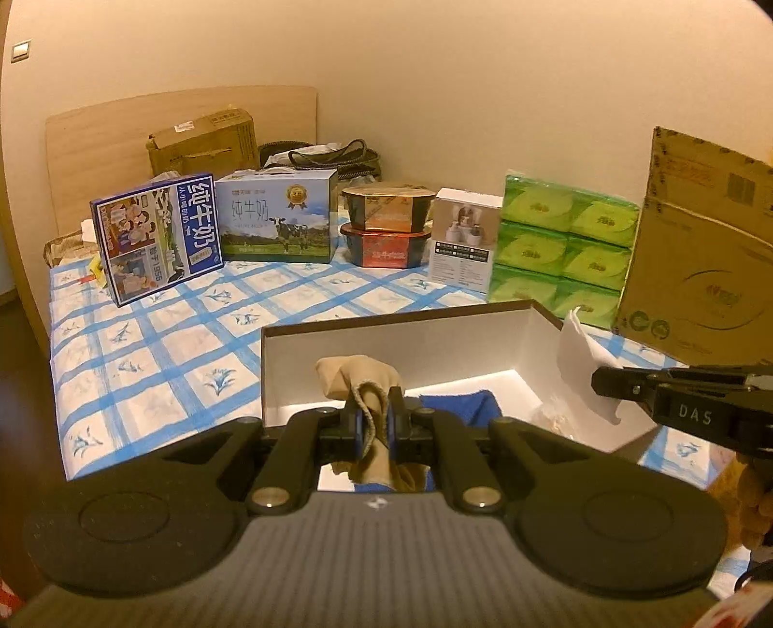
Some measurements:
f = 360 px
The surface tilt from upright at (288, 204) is 3 deg.
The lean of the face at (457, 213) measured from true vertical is 2 deg.
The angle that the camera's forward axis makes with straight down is 60 deg.
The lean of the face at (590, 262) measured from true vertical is 6 deg.
